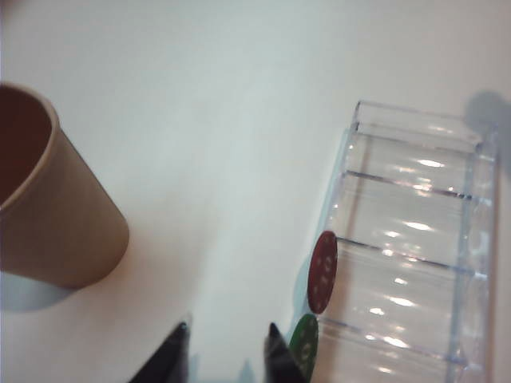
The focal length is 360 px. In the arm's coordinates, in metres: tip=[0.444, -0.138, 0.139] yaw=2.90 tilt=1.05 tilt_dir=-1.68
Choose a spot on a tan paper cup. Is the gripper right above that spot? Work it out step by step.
Tan paper cup: pixel (56, 215)
Where the gripper would land: (282, 369)
Offset right in the picture ≈ -0.075 m
Offset up in the picture ≈ 0.048 m
Picture right, in the arm's axes = (cos(yaw), sin(yaw)) = (cos(2.90), sin(2.90)) = (-0.971, 0.239)
Picture up, in the arm's axes = (-sin(yaw), cos(yaw)) = (-0.239, -0.971)
Move = offset right * picture right + offset up * picture up = -0.075 * (-0.971, 0.239) + 0.048 * (-0.239, -0.971) = (0.061, -0.065) m
New position = tip + move = (0.444, -0.138) + (0.061, -0.065) = (0.505, -0.203) m
Distance to move = sqrt(0.061^2 + (-0.065)^2) = 0.089 m
Lined up (within 0.02 m)? 0.089 >= 0.02, so no
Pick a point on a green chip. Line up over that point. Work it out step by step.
Green chip: pixel (303, 343)
Where the gripper would land: (282, 369)
Offset right in the picture ≈ 0.014 m
Offset up in the picture ≈ 0.007 m
Picture right, in the arm's axes = (cos(yaw), sin(yaw)) = (cos(2.90), sin(2.90)) = (-0.971, 0.239)
Picture up, in the arm's axes = (-sin(yaw), cos(yaw)) = (-0.239, -0.971)
Move = offset right * picture right + offset up * picture up = 0.014 * (-0.971, 0.239) + 0.007 * (-0.239, -0.971) = (-0.015, -0.003) m
New position = tip + move = (0.444, -0.138) + (-0.015, -0.003) = (0.429, -0.141) m
Distance to move = sqrt((-0.015)^2 + (-0.003)^2) = 0.015 m
Lined up before moving (within 0.02 m)? 0.015 < 0.02, so yes
